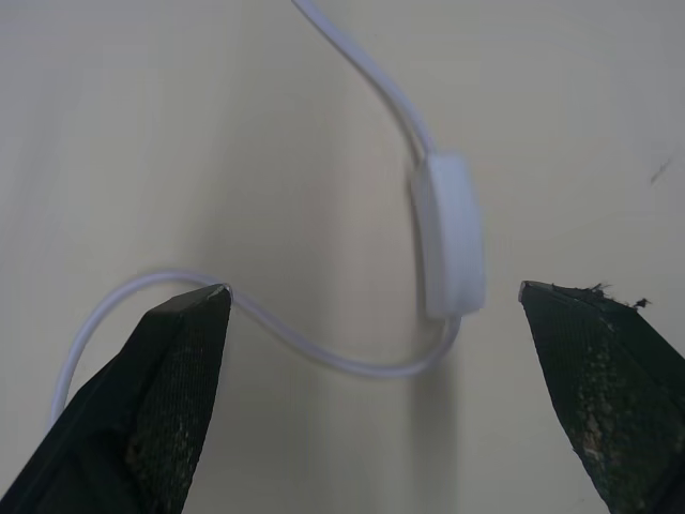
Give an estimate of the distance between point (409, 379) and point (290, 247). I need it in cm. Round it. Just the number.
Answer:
6
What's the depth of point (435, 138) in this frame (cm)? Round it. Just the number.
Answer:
17
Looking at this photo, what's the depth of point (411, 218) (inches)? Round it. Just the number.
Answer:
6
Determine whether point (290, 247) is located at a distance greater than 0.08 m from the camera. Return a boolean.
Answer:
true
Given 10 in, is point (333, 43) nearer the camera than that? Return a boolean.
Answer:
true
